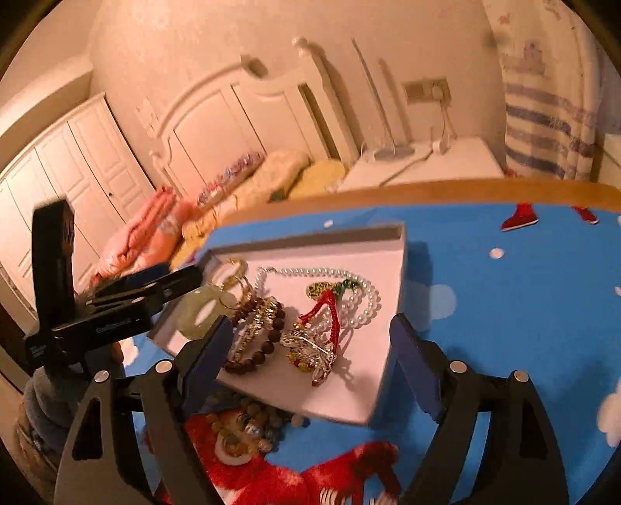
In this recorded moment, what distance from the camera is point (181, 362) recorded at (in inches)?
2.87

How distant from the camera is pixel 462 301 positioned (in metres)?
0.160

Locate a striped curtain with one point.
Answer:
(551, 116)

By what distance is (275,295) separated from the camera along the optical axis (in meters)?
0.255

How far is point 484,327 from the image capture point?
136 millimetres

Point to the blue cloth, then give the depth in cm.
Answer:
(504, 295), 14.2 cm

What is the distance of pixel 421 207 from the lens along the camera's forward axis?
0.847ft

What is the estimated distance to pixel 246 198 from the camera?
84.4 centimetres

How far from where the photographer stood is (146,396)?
0.052m

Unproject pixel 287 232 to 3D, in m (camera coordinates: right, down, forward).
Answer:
(-0.035, -0.035, 0.336)

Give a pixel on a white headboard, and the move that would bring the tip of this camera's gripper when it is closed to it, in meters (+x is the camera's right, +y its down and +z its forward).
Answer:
(248,101), offset (-0.300, -0.767, 0.796)

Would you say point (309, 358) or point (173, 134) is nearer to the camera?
point (309, 358)

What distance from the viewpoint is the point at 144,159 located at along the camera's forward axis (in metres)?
1.687

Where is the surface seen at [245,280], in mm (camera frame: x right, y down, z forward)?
(-84, 30, 293)

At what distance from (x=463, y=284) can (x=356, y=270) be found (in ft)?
0.340

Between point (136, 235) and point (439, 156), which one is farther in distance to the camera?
point (136, 235)

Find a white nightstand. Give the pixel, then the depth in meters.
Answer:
(458, 163), 0.587 meters

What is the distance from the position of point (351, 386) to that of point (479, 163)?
71.1 centimetres

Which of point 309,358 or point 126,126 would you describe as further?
point 126,126

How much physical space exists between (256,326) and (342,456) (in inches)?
5.47

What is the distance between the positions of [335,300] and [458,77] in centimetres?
90.7
